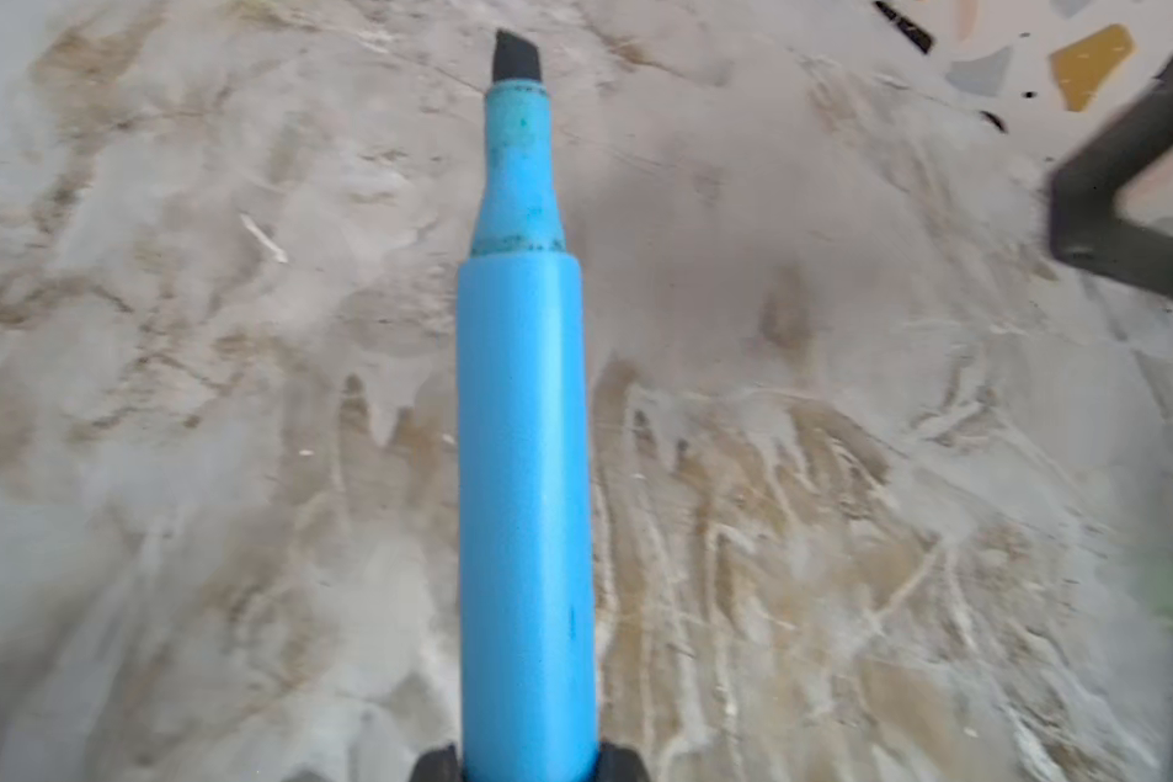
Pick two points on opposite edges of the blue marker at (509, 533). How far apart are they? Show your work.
Real size ≈ 1.4 cm
Edges: (460, 534), (590, 533)
Apparent size = sqrt((590 - 460)^2 + (534 - 533)^2) = 130 px
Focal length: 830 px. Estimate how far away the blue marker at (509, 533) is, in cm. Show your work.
Depth = focal length * real size / apparent size = 830 * 1.4 / 130 = 8.9 cm
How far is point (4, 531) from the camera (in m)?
0.174
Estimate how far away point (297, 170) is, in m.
0.262
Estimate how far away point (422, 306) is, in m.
0.255
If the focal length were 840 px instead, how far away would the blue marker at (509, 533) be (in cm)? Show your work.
Depth = focal length * real size / apparent size = 840 * 1.4 / 130 = 9.0 cm
